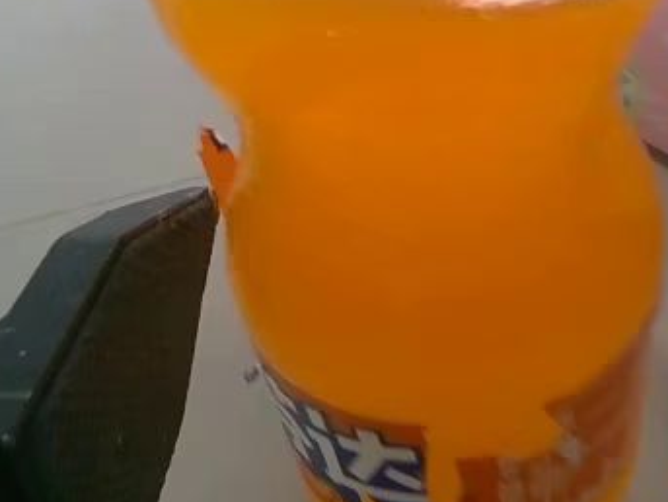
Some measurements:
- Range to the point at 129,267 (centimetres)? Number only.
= 7.7
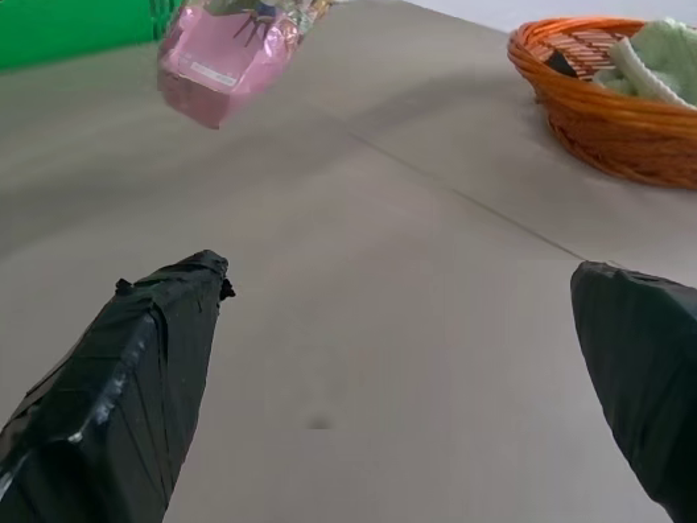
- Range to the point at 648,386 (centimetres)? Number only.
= 7.5
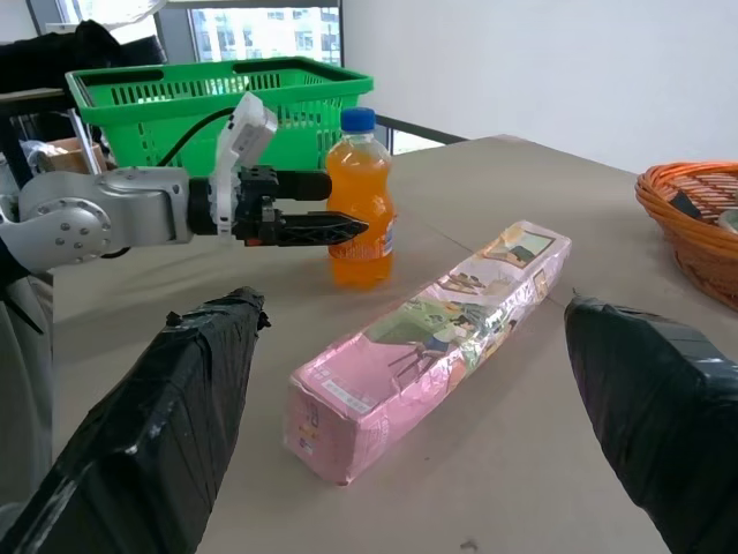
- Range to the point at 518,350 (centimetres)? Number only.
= 32.8
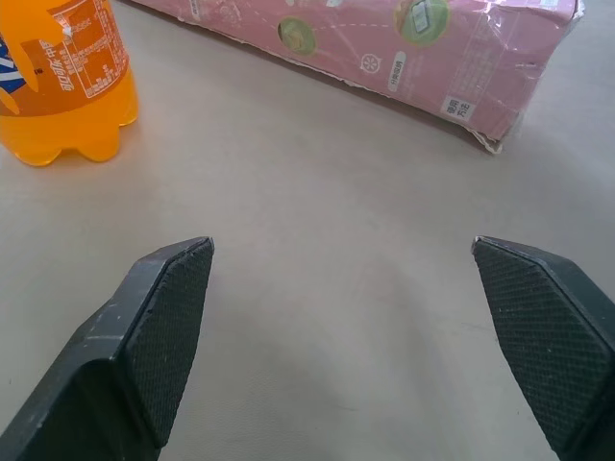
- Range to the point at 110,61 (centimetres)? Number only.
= 15.3
